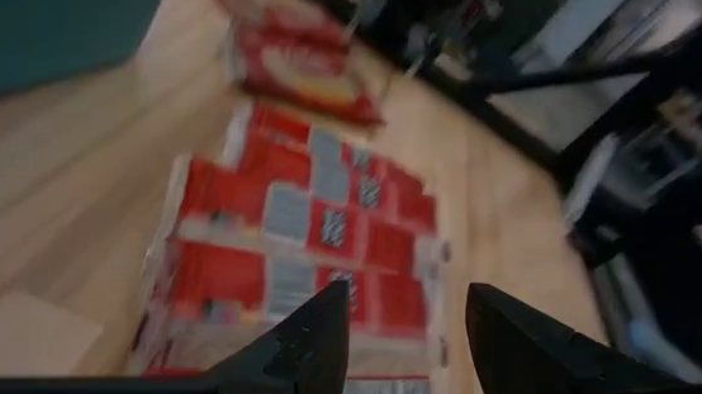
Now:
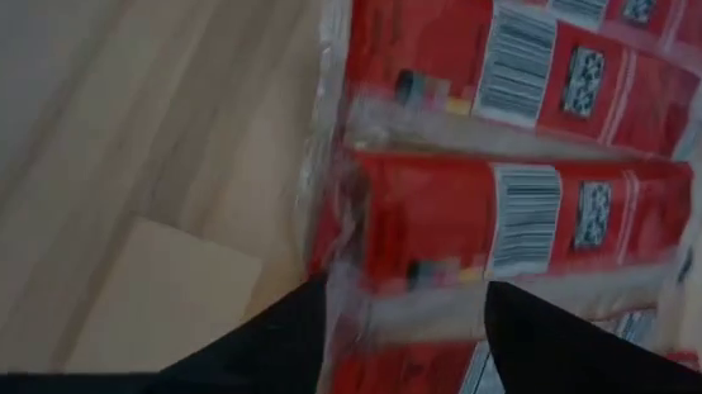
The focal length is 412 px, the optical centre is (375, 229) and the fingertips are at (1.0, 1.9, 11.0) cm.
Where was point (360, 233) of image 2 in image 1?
[172, 284]
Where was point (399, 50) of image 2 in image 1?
[213, 197]
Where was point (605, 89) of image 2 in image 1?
[348, 233]
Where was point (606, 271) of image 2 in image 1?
[370, 336]
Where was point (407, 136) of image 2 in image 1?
[217, 241]
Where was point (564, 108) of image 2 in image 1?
[322, 240]
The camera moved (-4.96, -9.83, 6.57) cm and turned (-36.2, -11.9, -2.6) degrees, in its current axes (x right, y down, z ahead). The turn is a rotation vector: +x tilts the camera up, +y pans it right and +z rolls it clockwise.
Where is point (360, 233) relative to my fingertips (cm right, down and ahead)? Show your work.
In image 1: (172, 284)
Lens distortion: small
Without the rotation = (172, 284) rotated by (36.2, 11.9, 2.6) degrees = (257, 2)
Shift in y = 2 - 233 = -231 px
Pixels from centre = 2 - 229 = -227 px
Depth = (focal length × move down - pixels from centre × move ahead) / shift = (412 × (-9.83) - (-227) × 6.57) / (-231) = (-4049.96 - (-1491.39)) / (-231) = -2558.57 / (-231) = 11.1 cm
Right of the camera = (x - centre x) × depth / focal length = (360 - 375) × 11.1 / 412 = -0.4 cm
Down from the camera = (y - centre y) × depth / focal length = (233 - 229) × 11.1 / 412 = 0.1 cm
Offset = (right, down, depth) - fingertips = (-0.4, 0.1, 11.1) - (1.0, 1.9, 11.0) = (-1.4, -1.8, 0.1) cm
If I closed now, would that point be between the fingertips? maybe
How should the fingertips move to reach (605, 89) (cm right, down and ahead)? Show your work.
In image 1: (348, 233)
Lens distortion: small
Without the rotation = (348, 233) rotated by (36.2, 11.9, 2.6) degrees = (448, -68)
Shift in x = 448 - 605 = -157 px
Pixels from centre = 448 - 375 = 73 px
Depth = (focal length × move right - pixels from centre × move ahead) / shift = (412 × (-4.96) - 73 × 6.57) / (-157) = (-2043.52 - 479.61) / (-157) = -2523.13 / (-157) = 16.1 cm
Right of the camera ≈ 9.1 cm
Down from the camera ≈ -5.6 cm
Offset = (right, down, depth) - fingertips = (9.1, -5.6, 16.1) - (1.0, 1.9, 11.0) = (8.1, -7.5, 5.1) cm
If I closed now, would that point be between the fingertips? no
